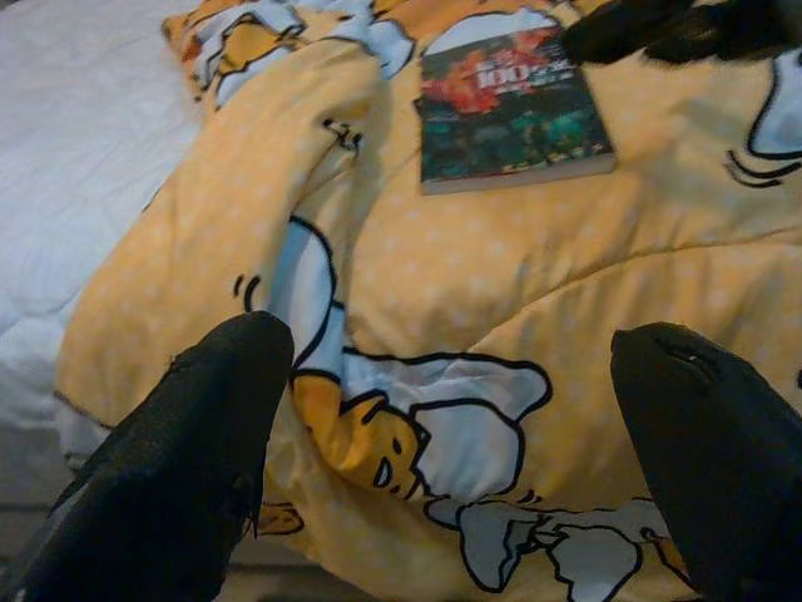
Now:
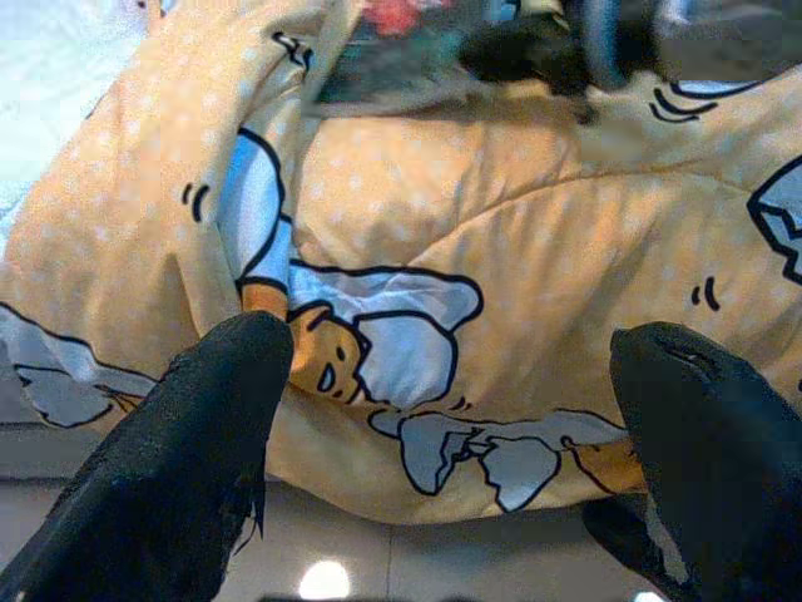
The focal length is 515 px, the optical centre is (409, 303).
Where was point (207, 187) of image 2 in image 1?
[258, 278]
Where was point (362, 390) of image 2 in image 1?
[421, 484]
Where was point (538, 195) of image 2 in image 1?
[608, 272]
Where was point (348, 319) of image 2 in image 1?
[405, 409]
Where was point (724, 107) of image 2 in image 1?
out of view
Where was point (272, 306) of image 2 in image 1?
[324, 399]
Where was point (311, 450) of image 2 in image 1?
[365, 548]
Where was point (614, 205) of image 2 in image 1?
[695, 281]
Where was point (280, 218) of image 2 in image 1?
[332, 306]
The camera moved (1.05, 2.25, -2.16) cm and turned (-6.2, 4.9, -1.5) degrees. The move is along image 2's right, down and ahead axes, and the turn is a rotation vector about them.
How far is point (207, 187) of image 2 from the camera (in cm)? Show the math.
Match in image 1: (258, 278)
Lens distortion: small
Corrected for the turn = (258, 278) rotated by (6.2, -4.9, 1.5) degrees = (208, 215)
Parallax in y = 215 − 187 = 28 px
Pixels from centre = 215 − 303 = -88 px
Depth = (focal length × move down − pixels from centre × move ahead) ÷ parallax = (515 × 2.25 − (-88) × (-2.16)) ÷ 28 = (1158.75 − 190.08) ÷ 28 = 968.67 ÷ 28 = 34.6 cm
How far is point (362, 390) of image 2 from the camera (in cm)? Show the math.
Match in image 1: (421, 484)
Lens distortion: small
Corrected for the turn = (421, 484) rotated by (6.2, -4.9, 1.5) degrees = (373, 423)
Parallax in y = 423 − 390 = 33 px
Pixels from centre = 423 − 303 = 120 px
Depth = (focal length × move down − pixels from centre × move ahead) ÷ parallax = (515 × 2.25 − 120 × (-2.16)) ÷ 33 = (1158.75 − (-259.2)) ÷ 33 = 1417.95 ÷ 33 = 43.0 cm
